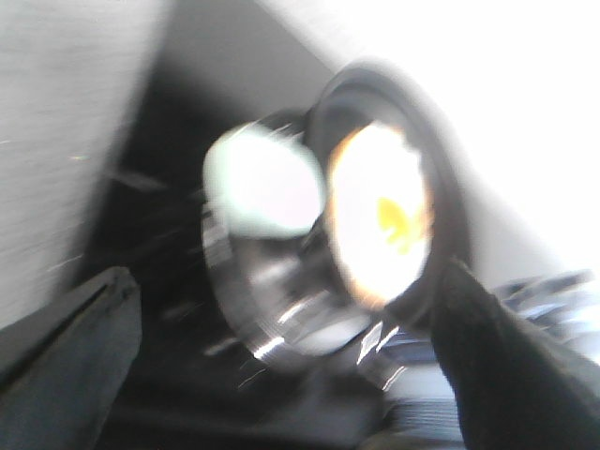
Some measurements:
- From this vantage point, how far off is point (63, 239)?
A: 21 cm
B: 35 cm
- A
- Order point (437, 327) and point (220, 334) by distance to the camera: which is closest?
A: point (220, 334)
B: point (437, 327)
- B
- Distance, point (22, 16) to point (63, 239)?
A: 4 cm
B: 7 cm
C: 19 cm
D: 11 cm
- D
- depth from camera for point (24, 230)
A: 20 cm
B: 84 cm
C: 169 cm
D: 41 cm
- A
